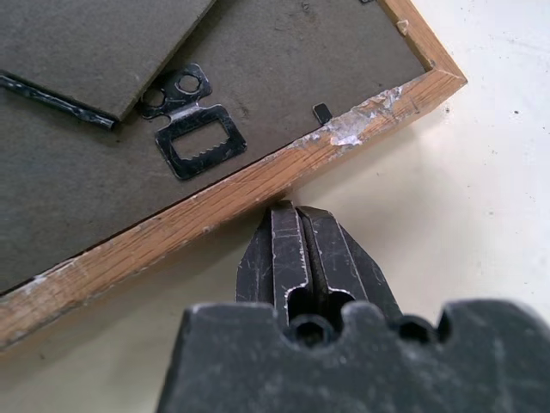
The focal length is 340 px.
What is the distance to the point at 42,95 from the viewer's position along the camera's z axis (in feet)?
0.28

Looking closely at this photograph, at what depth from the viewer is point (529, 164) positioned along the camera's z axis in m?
0.13

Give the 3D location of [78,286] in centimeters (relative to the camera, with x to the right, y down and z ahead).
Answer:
(-4.4, 1.8, 7.7)

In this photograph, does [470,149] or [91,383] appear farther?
[470,149]

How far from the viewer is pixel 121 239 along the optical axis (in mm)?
82

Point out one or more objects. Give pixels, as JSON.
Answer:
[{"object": "sawtooth hanger", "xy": [192, 133]}]

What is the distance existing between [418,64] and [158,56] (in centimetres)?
8.5

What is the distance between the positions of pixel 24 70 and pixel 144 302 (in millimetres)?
68

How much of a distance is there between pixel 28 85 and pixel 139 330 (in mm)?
71

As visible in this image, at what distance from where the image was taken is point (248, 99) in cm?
10.2

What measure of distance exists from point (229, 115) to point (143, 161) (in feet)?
0.09

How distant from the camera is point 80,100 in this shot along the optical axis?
87 millimetres

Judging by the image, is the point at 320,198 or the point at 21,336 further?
the point at 320,198

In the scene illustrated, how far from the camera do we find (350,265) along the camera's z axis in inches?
2.78

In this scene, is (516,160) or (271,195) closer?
(271,195)

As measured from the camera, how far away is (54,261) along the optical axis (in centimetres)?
7.8

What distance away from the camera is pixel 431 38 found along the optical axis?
4.68 inches

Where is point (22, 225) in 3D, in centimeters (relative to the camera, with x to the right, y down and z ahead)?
(-5.8, 0.5, 7.9)
